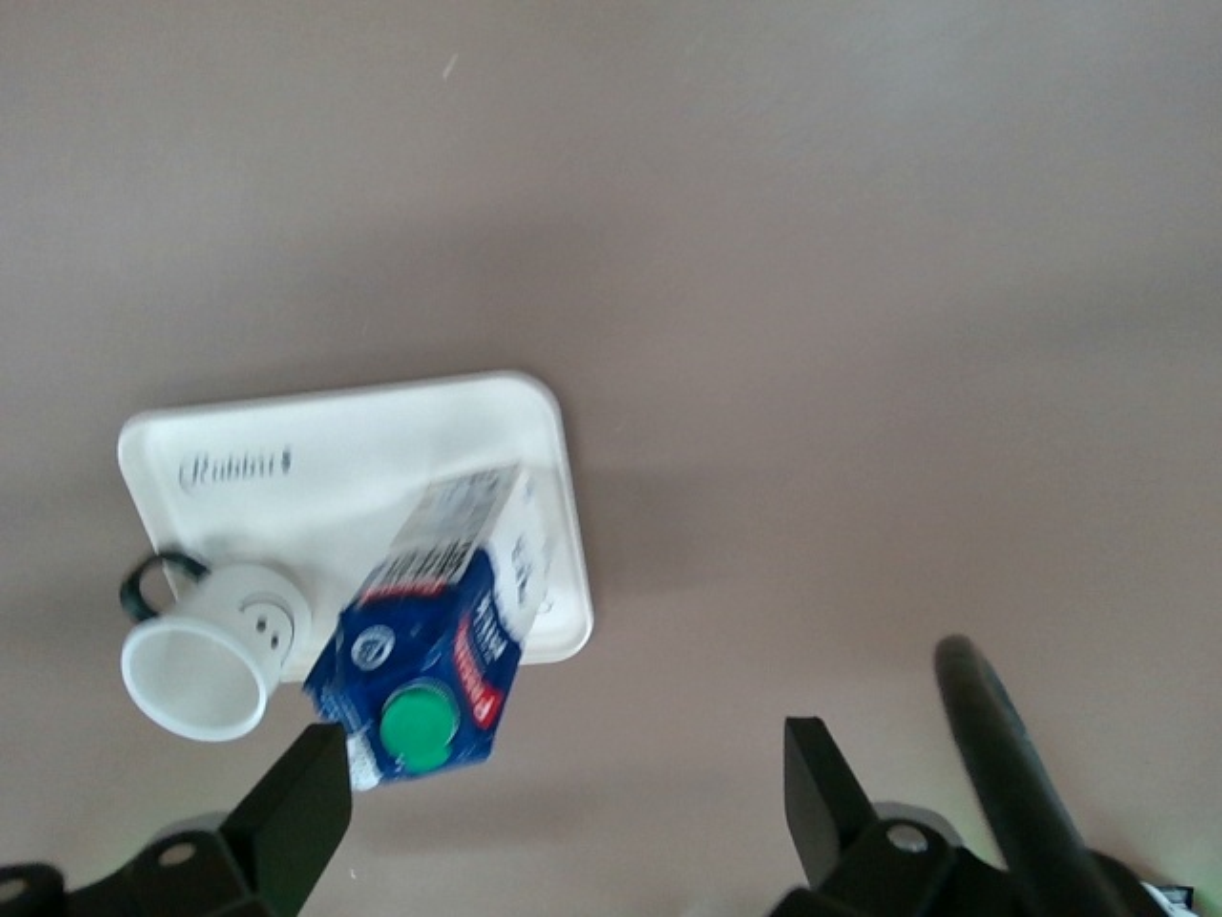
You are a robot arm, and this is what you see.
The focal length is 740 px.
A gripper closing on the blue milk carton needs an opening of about 9.8cm.
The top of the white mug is 9.4cm above the tabletop.
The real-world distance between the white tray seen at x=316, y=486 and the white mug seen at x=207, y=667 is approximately 14.7cm.
